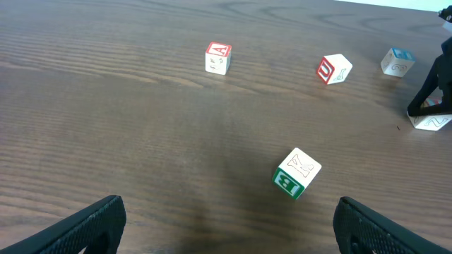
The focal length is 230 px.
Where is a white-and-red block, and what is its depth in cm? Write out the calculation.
Pixel: (335, 67)
Edges: (322, 57), (344, 79)
Size in pixels = √((344 - 322)² + (79 - 57)²) = 31 px
Physical size ≈ 4.5 cm
Depth = focal length · physical size / size in pixels = 230 · 4.5 / 31 = 33.4 cm
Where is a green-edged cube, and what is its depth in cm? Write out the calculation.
Pixel: (299, 168)
Edges: (282, 190), (308, 155)
Size in pixels = √((308 - 282)² + (190 - 155)²) = 44 px
Physical size ≈ 4.1 cm
Depth = focal length · physical size / size in pixels = 230 · 4.1 / 44 = 21.4 cm
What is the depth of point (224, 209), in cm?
20.9
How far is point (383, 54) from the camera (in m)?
0.40
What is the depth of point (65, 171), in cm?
21.9
